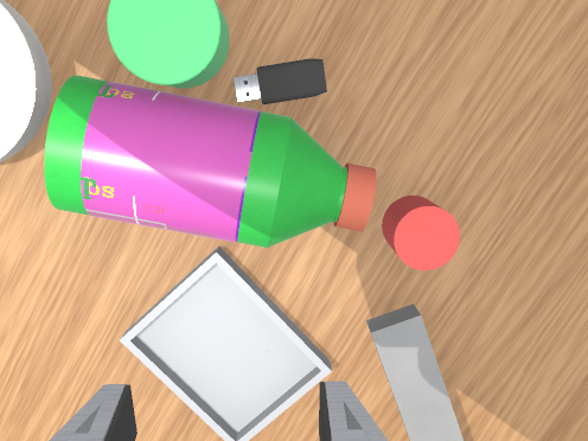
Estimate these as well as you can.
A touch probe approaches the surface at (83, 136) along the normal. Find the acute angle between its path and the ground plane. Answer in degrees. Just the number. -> 76
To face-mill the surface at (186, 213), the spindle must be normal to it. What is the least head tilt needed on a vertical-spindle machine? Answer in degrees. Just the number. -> 35
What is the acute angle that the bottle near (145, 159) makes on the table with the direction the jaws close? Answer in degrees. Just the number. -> 11
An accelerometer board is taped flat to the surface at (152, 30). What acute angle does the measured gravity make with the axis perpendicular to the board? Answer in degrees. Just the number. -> 0
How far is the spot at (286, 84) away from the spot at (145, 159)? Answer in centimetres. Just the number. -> 8
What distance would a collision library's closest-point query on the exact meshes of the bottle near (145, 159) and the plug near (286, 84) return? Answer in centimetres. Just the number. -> 1
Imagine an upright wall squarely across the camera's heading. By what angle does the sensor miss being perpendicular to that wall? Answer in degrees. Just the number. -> 11
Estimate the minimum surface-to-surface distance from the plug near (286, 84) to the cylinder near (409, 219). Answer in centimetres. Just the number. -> 7
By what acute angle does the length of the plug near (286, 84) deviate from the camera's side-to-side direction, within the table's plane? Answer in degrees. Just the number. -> 9
